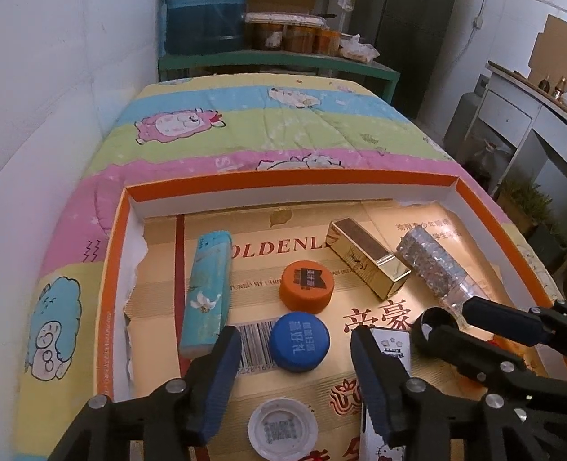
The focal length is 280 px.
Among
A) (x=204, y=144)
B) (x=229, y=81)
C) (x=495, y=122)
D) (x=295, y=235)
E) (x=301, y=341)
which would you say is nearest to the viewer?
(x=301, y=341)

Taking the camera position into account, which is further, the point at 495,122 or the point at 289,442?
the point at 495,122

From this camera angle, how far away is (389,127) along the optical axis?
0.393 meters

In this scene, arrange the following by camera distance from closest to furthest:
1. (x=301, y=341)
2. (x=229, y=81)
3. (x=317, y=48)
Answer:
1. (x=301, y=341)
2. (x=229, y=81)
3. (x=317, y=48)

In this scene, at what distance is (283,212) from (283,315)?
0.094 m

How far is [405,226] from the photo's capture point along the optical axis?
21.5cm

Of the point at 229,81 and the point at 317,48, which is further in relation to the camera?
the point at 317,48

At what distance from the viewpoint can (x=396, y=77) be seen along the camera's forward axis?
835 millimetres

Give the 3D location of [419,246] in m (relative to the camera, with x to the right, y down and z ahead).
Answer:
(0.092, 0.009, 0.171)

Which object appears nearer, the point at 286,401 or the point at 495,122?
the point at 286,401

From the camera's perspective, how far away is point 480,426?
4.7cm

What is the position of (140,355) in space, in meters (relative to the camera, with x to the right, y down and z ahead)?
(-0.074, 0.061, 0.116)

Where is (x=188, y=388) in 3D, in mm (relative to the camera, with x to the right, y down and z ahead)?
(-30, 47, 71)

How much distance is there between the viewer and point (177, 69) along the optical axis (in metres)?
0.684

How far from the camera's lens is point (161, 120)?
33.2 cm

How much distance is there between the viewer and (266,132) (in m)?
0.315

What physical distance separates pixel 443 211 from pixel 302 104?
0.278 meters

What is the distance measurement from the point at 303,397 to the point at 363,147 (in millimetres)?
285

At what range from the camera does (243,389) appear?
114 mm

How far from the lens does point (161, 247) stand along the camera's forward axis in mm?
174

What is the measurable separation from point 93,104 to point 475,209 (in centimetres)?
46.2

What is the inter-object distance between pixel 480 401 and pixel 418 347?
3.35 inches

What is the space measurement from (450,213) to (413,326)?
149mm
